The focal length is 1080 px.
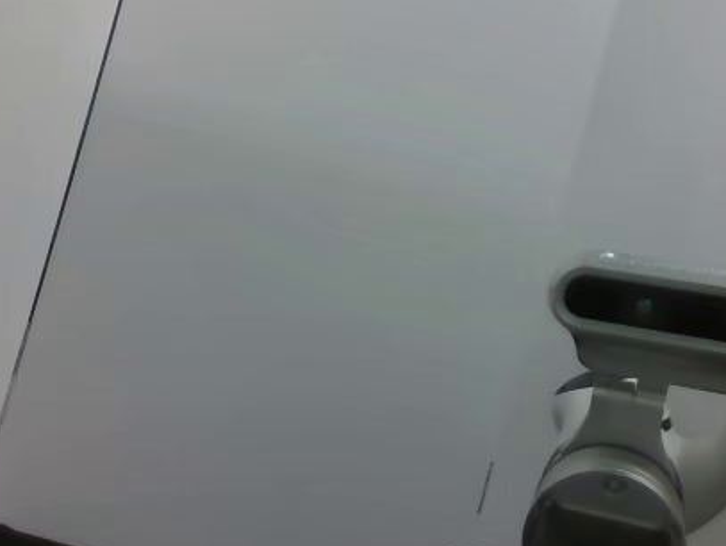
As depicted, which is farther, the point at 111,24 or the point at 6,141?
the point at 111,24

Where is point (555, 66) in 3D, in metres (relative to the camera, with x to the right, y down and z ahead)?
(0.160, -0.171, 0.914)

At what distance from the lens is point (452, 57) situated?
91.5cm

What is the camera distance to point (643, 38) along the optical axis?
0.938 meters

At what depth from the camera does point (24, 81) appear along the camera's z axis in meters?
0.815

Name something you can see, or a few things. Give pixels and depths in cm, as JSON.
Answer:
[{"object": "white wall", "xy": [361, 211], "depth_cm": 89.4}]

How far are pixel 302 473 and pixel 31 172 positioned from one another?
0.320 metres

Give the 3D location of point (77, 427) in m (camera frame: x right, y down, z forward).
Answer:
(-0.229, 0.124, 0.866)

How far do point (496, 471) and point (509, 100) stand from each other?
30.5 cm

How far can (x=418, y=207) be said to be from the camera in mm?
894

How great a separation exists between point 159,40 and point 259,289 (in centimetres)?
23.2

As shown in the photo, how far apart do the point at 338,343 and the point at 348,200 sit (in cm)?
11.9

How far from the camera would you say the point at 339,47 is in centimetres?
91.8

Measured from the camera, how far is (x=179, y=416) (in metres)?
0.870

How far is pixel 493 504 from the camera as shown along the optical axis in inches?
33.93

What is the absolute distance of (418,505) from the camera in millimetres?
859
